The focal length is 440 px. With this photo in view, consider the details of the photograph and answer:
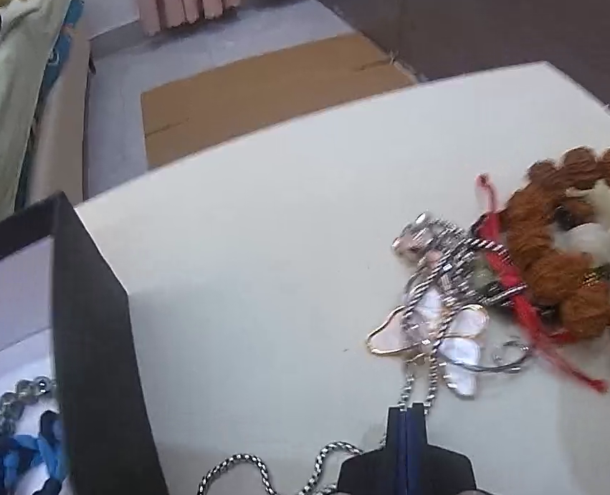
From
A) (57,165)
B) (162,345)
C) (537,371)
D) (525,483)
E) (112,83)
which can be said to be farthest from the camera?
(112,83)

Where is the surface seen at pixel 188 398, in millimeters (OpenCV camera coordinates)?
(-42, 50, 142)

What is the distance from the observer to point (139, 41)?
4.777 ft

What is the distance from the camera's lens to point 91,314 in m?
0.123

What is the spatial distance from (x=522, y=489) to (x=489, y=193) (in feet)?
0.419

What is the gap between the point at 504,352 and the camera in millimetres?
138

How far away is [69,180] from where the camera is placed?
69.6cm

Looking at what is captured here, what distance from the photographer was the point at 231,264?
17.6 centimetres

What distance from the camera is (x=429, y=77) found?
1.020m

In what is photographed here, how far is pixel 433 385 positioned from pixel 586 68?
67.8cm

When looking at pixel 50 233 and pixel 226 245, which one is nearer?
pixel 50 233

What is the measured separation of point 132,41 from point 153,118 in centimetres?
60.7

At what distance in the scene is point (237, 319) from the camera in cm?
16.0

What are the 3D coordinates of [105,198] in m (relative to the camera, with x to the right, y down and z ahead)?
(-0.106, -0.028, 0.214)

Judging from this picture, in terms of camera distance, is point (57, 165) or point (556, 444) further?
point (57, 165)

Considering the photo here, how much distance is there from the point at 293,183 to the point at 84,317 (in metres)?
0.114

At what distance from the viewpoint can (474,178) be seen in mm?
192

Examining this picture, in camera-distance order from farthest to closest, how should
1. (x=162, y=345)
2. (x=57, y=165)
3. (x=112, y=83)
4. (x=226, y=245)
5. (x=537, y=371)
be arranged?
(x=112, y=83) → (x=57, y=165) → (x=226, y=245) → (x=162, y=345) → (x=537, y=371)

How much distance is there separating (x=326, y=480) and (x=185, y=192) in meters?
0.144

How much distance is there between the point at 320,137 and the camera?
8.71 inches

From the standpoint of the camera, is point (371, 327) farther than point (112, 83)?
No

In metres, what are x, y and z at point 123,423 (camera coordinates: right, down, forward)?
(-0.056, 0.049, 0.115)

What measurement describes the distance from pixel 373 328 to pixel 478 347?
3.8cm
